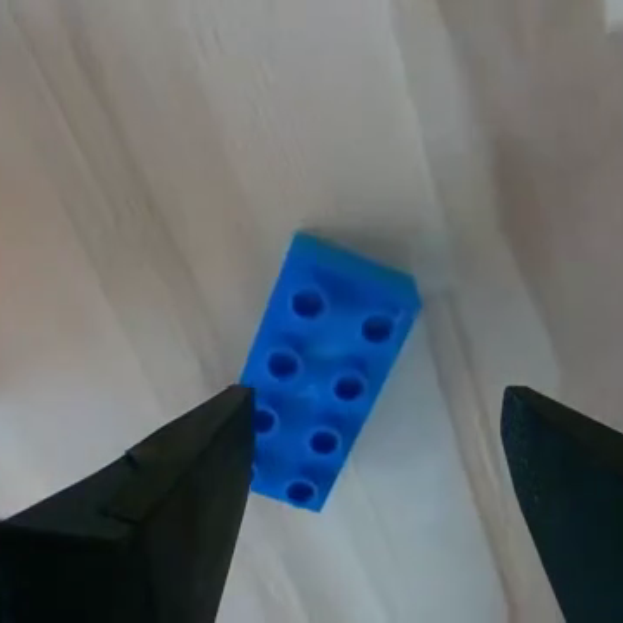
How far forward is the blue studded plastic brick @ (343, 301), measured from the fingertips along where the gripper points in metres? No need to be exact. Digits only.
0.03

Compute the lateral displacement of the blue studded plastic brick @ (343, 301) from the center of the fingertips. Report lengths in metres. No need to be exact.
left: 0.01

